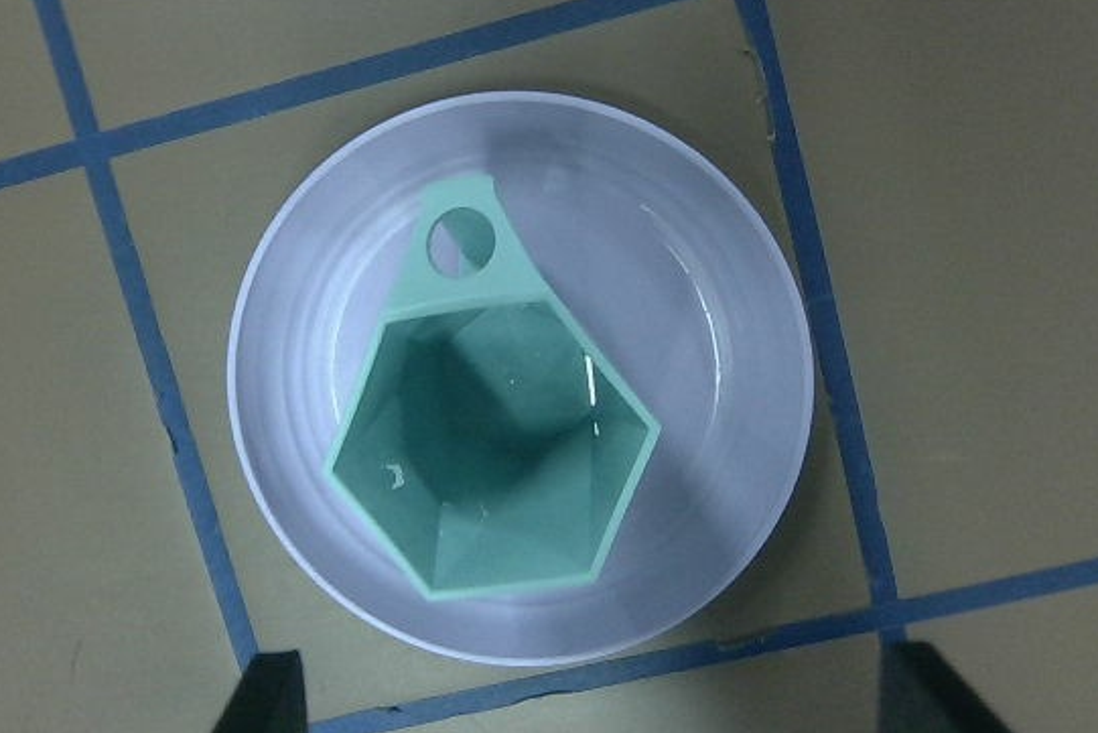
**Question:** Am I right that the plate is wider than 40 centimeters?
A: Yes
B: No
**Answer:** B

**Question:** Estimate the distance from the camera to the plate.
A: 16.1 centimeters
B: 68.5 centimeters
C: 33.2 centimeters
D: 141.5 centimeters
**Answer:** C

